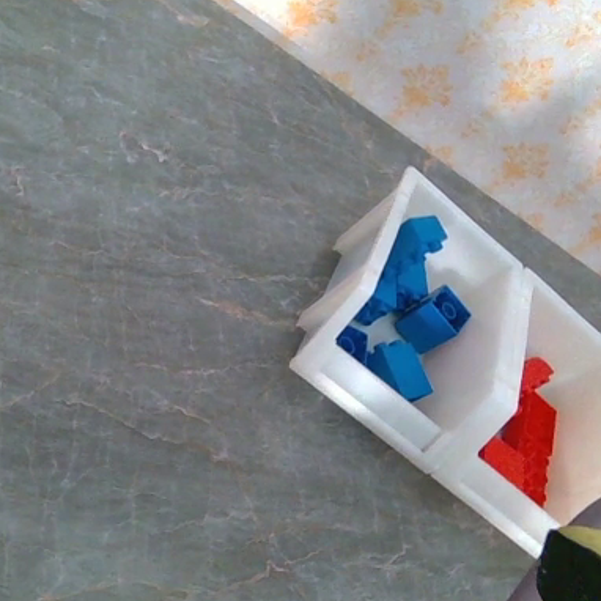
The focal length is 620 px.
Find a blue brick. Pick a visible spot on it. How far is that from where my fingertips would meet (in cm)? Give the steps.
Where the fingertips would meet: pixel (233, 562), depth ≈ 9.4 cm
Blue brick: pixel (395, 362), depth ≈ 42.0 cm
Forward = object depth - fingertip depth = 42.0 - 9.4 = 32.6 cm
Right of the fingertips ≈ 11.5 cm
Down from the fingertips ≈ -1.5 cm
Total distance = √(forward² + right² + down²) = √(32.6² + 11.5² + (-1.5)²) = 34.6 cm
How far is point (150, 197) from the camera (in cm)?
42.0
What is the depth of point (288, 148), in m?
0.52
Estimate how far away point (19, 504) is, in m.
0.29
